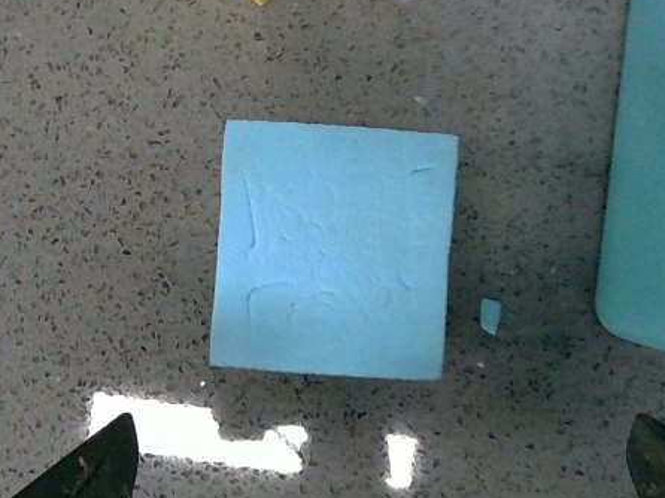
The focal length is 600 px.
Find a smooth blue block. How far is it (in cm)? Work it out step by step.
Location: (337, 213)
Edge pixels: (325, 372), (342, 127)
Span in pixels = sqrt((342 - 325)^2 + (372 - 127)^2) = 246 px
Physical span: about 6.0 cm
Depth = focal length * physical span / span in pixels = 600 * 6.0 / 246 = 14.6 cm
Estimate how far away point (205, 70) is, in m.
0.201
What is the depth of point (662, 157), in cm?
15.8
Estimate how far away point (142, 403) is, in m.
0.199
